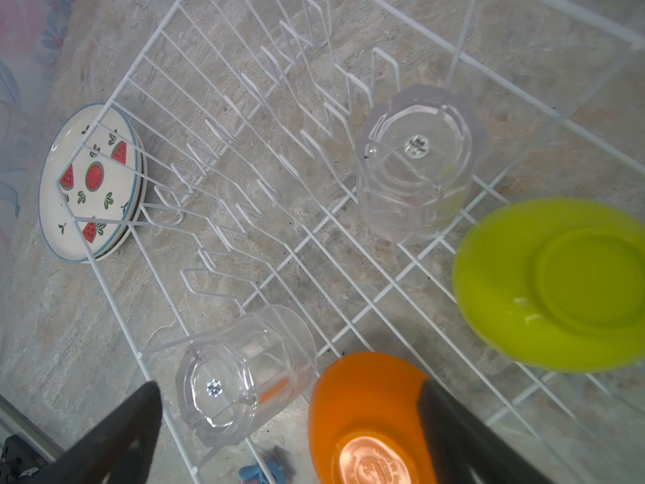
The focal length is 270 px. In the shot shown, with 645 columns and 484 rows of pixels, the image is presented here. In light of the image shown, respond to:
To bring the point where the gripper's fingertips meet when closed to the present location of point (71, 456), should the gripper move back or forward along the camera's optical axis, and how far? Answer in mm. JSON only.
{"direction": "back", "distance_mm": 37}

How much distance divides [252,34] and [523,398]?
45.1cm

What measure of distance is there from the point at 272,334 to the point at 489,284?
153 mm

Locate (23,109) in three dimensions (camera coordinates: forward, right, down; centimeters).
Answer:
(45.6, -57.6, -24.1)

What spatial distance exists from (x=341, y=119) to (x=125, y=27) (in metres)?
0.423

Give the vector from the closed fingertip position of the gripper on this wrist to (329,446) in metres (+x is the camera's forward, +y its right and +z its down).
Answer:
(0.093, 0.017, 0.080)

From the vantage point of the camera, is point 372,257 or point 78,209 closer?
point 372,257

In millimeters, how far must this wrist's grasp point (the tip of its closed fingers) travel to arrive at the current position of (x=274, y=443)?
230

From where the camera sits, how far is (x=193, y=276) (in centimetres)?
32.0

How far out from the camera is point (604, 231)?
0.160 m

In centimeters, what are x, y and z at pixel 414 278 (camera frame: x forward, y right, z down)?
(25.9, 8.2, 3.2)

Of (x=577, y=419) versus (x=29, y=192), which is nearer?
(x=577, y=419)

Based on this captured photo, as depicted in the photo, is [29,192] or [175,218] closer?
[175,218]

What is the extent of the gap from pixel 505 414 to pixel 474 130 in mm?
206

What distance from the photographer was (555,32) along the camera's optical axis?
0.844ft

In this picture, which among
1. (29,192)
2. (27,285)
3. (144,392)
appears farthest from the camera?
(29,192)

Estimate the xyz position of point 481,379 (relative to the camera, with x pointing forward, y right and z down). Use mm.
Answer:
(238, 127, 105)

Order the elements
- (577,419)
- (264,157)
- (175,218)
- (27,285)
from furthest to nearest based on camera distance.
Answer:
(27,285) → (175,218) → (264,157) → (577,419)

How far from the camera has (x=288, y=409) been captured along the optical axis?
0.893 ft

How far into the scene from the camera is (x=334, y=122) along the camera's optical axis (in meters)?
0.299

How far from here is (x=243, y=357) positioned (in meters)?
0.173

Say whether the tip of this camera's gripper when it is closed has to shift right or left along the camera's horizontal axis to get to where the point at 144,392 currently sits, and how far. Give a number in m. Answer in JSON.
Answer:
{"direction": "left", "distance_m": 0.043}

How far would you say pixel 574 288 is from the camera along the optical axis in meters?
0.162

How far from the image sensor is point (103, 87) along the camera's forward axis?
411 millimetres

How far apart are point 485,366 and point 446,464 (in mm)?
182

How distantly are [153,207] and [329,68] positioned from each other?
273 millimetres

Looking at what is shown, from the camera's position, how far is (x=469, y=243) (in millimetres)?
212
